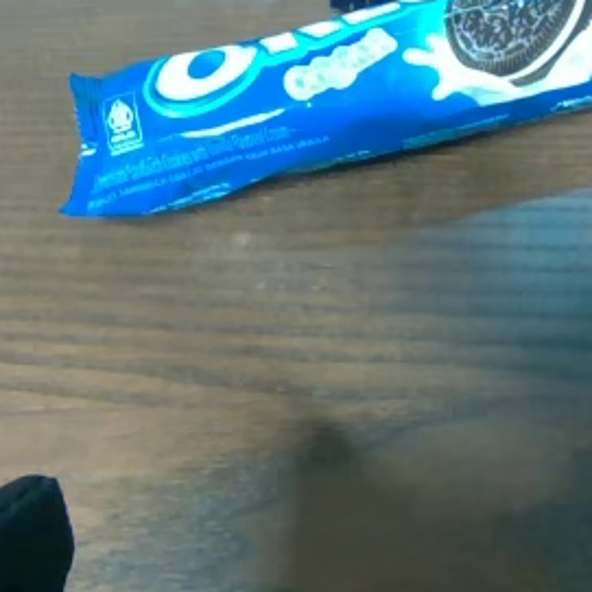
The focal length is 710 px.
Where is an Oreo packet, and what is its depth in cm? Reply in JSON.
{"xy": [453, 64], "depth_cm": 19.3}
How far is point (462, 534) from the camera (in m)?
0.171
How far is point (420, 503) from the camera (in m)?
0.175
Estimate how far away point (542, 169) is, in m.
0.219
